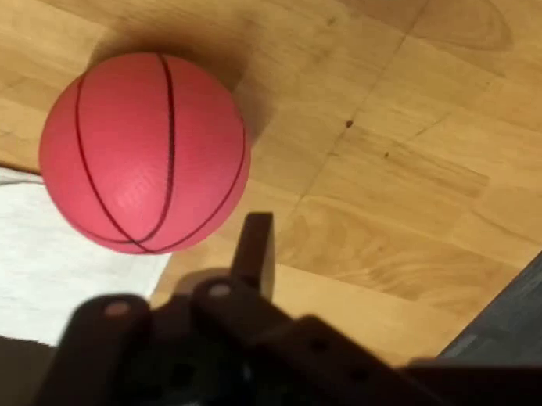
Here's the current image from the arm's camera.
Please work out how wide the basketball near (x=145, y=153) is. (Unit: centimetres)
11.4 centimeters
